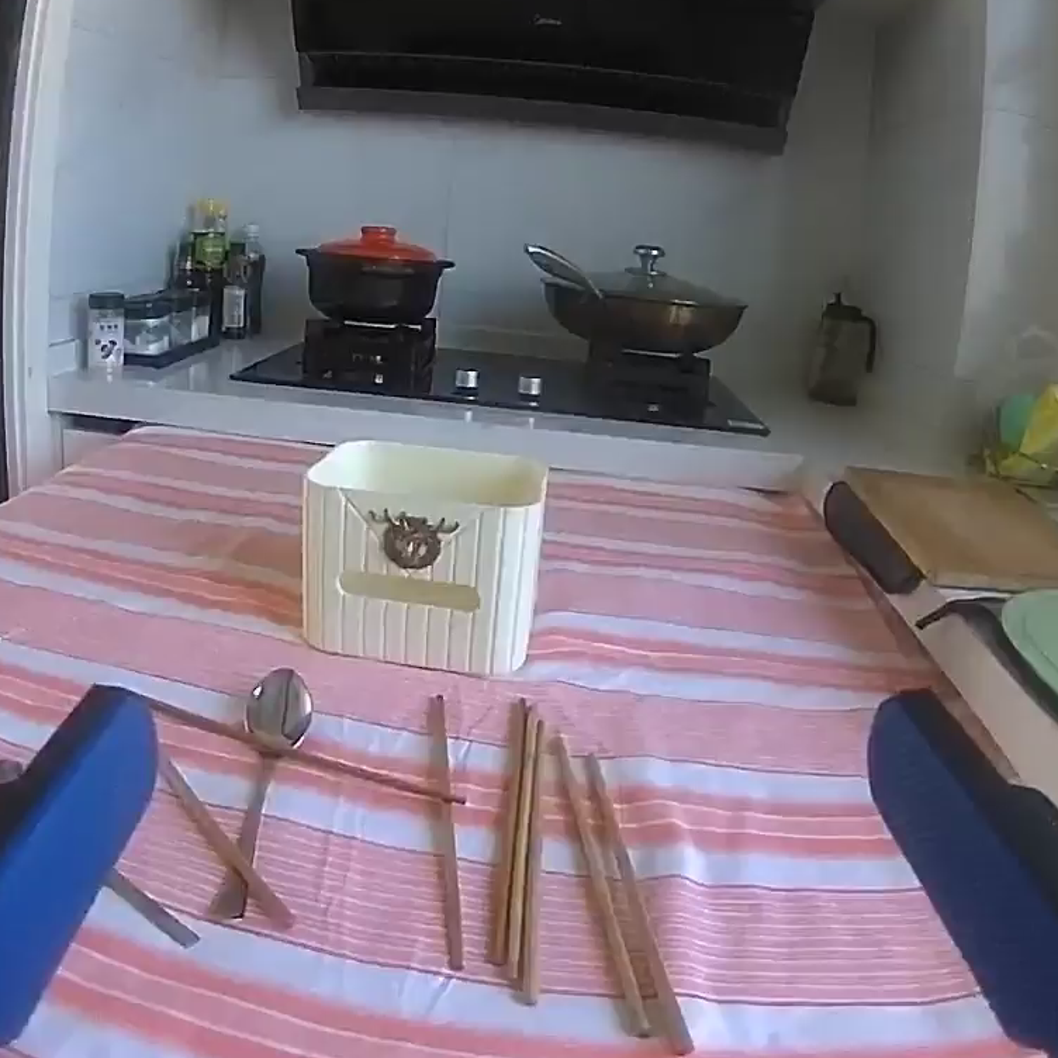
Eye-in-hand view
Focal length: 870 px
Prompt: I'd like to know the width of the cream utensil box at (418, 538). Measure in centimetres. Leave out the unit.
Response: 15.8

